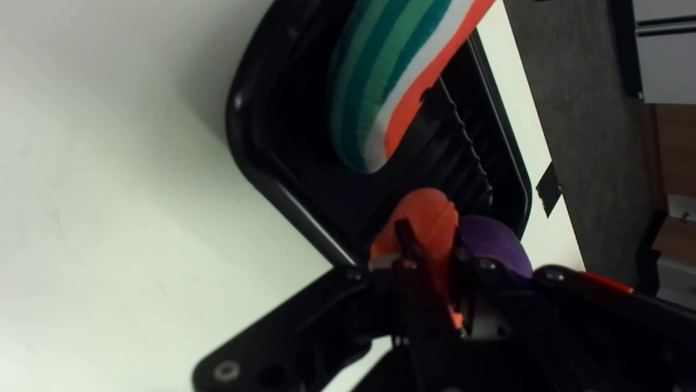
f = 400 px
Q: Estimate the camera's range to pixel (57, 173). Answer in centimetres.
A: 14.5 centimetres
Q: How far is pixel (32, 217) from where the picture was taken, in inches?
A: 5.6 inches
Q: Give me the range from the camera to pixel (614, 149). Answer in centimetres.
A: 274.2 centimetres
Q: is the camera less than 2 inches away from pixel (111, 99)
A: no
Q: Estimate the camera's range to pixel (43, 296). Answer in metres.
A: 0.151 metres
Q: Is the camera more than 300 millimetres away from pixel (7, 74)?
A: no
